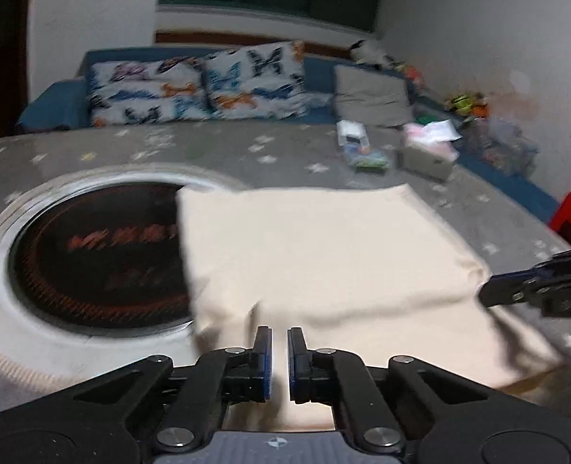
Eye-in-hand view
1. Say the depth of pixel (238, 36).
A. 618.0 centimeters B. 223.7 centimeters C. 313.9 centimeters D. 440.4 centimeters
B. 223.7 centimeters
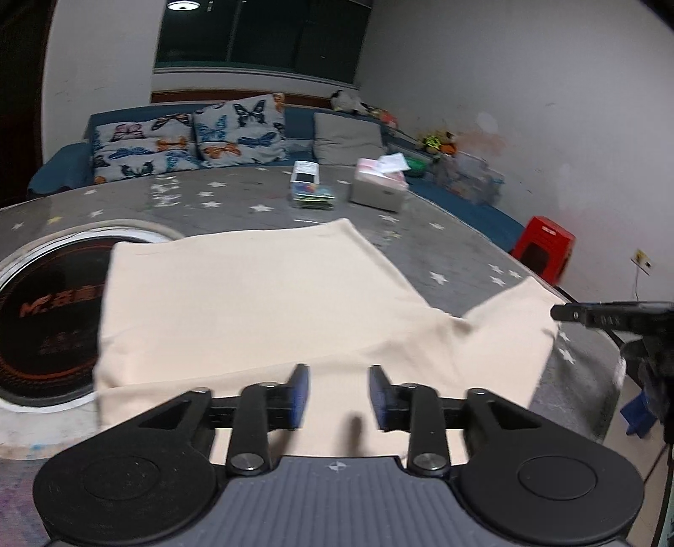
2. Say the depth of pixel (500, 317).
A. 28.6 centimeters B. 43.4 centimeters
A. 28.6 centimeters
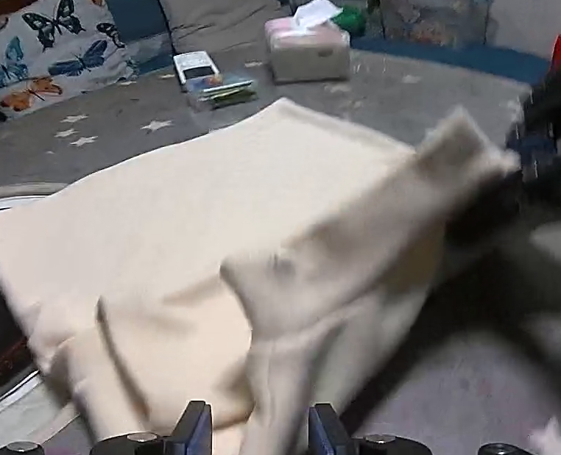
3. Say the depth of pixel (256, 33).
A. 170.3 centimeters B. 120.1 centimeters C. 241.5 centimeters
C. 241.5 centimeters
